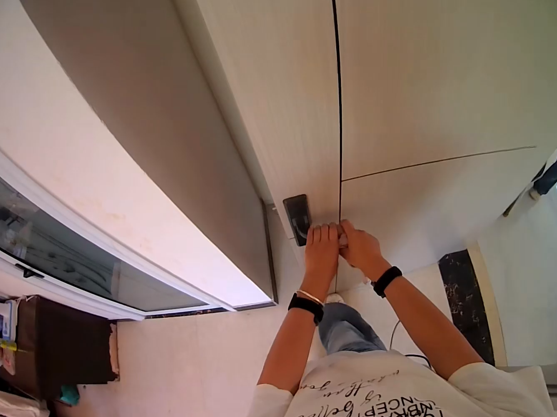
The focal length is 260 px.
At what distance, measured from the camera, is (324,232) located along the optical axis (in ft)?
1.846

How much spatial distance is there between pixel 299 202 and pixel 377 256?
20.5cm

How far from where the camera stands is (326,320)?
4.519 feet

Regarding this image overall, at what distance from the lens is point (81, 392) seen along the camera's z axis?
4.671ft

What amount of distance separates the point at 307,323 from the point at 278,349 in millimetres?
72

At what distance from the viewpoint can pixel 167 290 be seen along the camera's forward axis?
158.0 cm

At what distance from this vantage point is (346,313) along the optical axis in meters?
1.280

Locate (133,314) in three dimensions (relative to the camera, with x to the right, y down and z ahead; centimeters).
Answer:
(-117.5, 80.7, 170.5)

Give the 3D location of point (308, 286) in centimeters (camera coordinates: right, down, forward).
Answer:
(5.6, 14.7, 46.8)

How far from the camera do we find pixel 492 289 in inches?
49.40

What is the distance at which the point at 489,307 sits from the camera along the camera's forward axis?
122.1cm

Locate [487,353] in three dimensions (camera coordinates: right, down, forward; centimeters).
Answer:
(138.6, 89.3, 107.3)

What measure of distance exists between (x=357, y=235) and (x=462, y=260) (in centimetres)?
152.3

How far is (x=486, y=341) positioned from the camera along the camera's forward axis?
3.698ft

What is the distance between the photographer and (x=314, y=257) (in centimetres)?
52.7

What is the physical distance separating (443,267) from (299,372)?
1598mm
